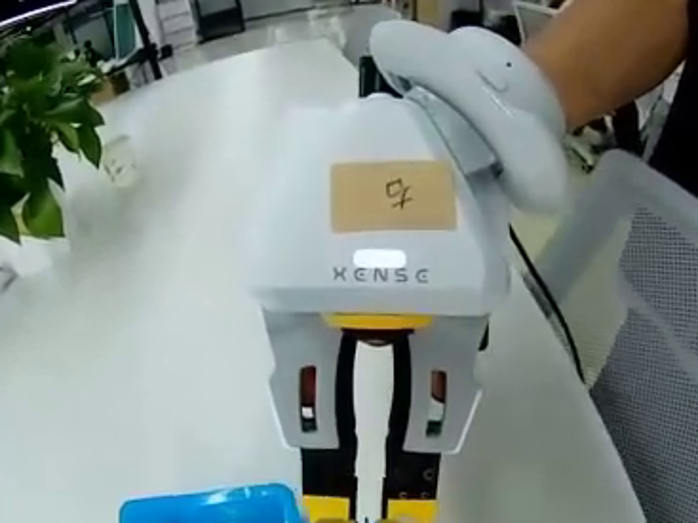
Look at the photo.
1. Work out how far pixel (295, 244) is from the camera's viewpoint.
Approximately 8.2 centimeters.
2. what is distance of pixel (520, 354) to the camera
Approximately 30.9 centimeters.
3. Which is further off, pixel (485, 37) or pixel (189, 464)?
Pixel (189, 464).
